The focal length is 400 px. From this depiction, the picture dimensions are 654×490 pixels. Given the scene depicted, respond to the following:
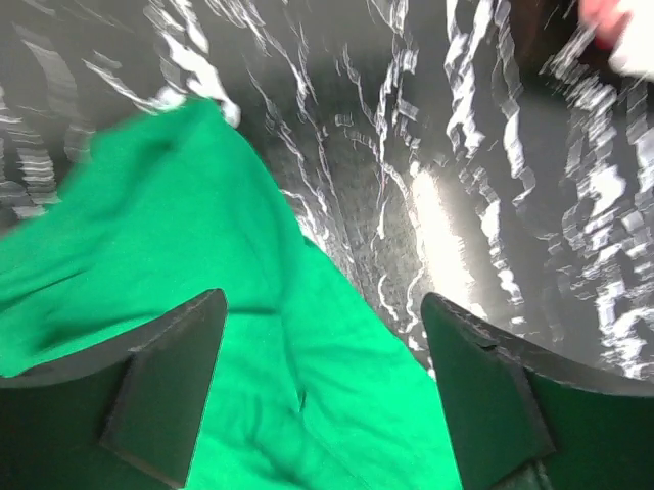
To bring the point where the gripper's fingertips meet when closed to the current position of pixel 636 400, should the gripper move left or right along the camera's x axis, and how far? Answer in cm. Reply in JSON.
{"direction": "right", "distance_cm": 3.8}

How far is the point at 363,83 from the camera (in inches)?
11.39

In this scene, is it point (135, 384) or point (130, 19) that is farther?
point (130, 19)

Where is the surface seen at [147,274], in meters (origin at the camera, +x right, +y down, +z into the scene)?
(-0.123, 0.017, 0.270)

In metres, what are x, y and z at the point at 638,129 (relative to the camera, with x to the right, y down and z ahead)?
(0.281, -0.109, 0.357)

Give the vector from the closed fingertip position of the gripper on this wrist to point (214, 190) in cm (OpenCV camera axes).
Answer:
(-7.6, -5.9, 12.3)

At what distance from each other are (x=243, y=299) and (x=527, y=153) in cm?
26.1

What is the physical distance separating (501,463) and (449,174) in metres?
0.265

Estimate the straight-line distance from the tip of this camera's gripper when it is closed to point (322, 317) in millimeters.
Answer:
162

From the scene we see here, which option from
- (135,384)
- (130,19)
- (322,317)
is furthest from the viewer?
(322,317)

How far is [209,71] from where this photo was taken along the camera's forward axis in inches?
10.34

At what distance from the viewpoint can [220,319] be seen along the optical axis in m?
0.139

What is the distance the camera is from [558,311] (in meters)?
0.369

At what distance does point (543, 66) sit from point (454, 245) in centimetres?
16.3

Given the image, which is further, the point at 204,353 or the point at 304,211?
the point at 304,211

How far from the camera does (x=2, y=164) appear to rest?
0.242m

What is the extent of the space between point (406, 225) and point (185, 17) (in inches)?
8.29

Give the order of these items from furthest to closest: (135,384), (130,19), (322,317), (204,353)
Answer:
(322,317) → (130,19) → (204,353) → (135,384)

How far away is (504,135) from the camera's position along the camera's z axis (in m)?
0.325

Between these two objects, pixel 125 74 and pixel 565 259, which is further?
pixel 565 259

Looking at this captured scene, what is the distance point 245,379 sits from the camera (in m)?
0.299

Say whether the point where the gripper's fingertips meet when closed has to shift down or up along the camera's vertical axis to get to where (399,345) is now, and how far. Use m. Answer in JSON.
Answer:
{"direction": "down", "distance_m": 0.061}

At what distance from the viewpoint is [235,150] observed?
0.273 meters

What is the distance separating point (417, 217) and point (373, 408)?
0.531ft

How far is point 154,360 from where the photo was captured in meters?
0.087

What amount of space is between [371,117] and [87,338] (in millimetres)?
252

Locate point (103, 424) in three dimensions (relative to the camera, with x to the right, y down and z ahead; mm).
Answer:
(-39, 30, 67)
